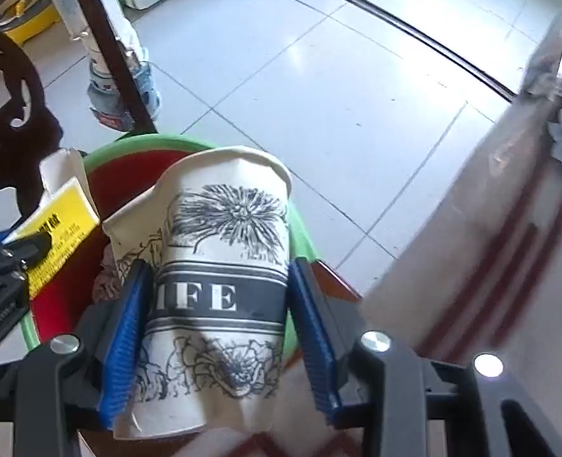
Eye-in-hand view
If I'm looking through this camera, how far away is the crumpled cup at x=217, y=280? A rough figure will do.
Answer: Around 10cm.
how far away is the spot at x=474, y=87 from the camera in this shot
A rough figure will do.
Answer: Maybe 116cm.
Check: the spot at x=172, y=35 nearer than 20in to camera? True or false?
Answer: False.
